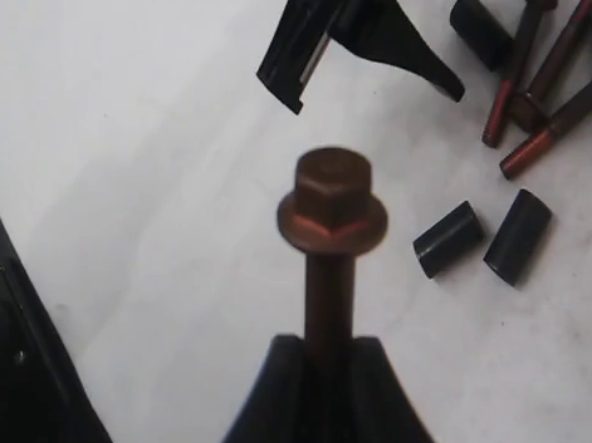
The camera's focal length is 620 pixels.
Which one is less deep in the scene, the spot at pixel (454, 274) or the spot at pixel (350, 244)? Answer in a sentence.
The spot at pixel (350, 244) is closer to the camera.
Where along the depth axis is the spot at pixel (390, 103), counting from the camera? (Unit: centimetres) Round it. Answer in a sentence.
That's 33 centimetres.
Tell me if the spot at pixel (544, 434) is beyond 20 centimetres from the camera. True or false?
True.
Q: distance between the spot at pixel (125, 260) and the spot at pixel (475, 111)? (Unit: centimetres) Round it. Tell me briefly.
Roughly 25 centimetres in a straight line.
